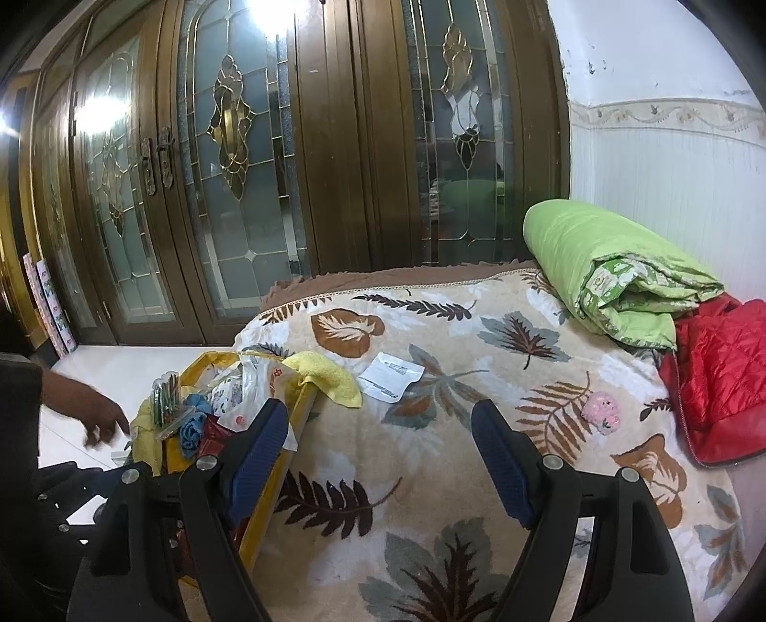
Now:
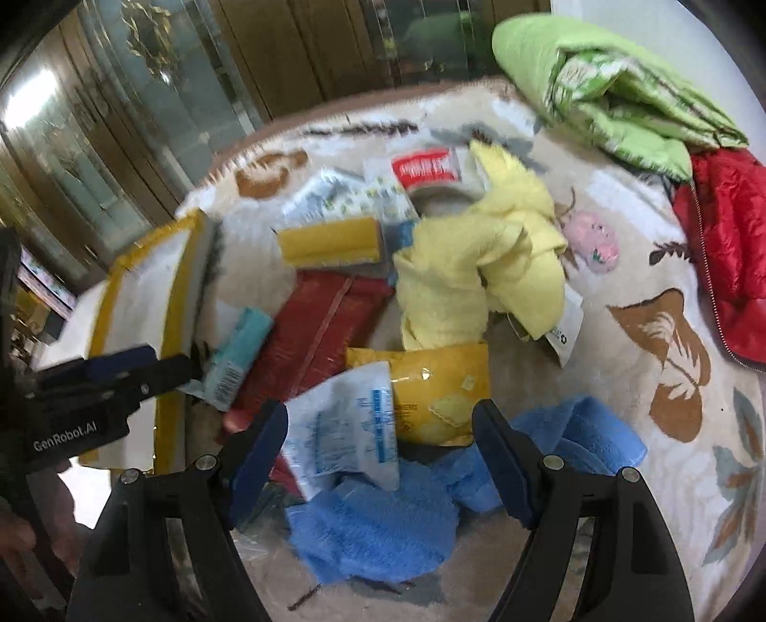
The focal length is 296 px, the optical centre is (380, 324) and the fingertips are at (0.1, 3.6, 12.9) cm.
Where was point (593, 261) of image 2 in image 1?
[602, 427]
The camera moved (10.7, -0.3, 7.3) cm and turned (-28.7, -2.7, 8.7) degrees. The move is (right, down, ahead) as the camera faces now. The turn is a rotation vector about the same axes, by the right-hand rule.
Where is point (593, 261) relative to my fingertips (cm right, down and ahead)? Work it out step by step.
In image 1: (602, 427)
Lens distortion: too large to triangulate
Depth by eye ≈ 19.5 cm
Right of the camera ≈ 17.7 cm
Down from the camera ≈ -5.2 cm
Offset = (right, down, depth) − fingertips = (17.7, -5.2, 19.5) − (0.1, 3.6, 12.9) = (17.6, -8.8, 6.6) cm
Would closing now pinch that exact spot? no
